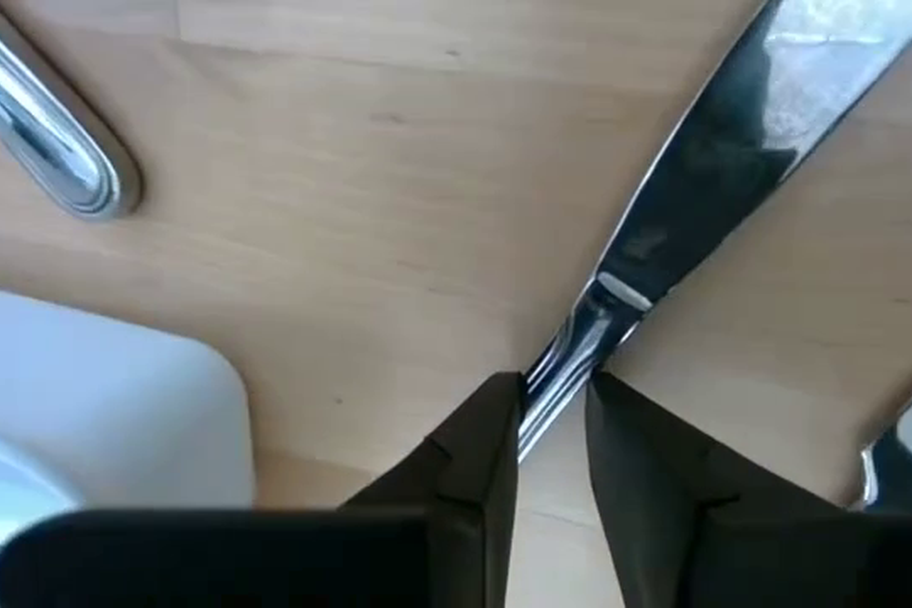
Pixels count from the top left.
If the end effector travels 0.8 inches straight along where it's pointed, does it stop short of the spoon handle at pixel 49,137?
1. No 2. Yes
1. No
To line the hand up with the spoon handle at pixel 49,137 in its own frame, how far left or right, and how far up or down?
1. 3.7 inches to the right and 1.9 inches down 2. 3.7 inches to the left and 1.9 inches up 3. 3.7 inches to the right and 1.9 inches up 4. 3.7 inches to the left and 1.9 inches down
2. 3.7 inches to the left and 1.9 inches up
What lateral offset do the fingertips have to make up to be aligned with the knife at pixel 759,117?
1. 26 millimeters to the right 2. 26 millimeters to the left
1. 26 millimeters to the right
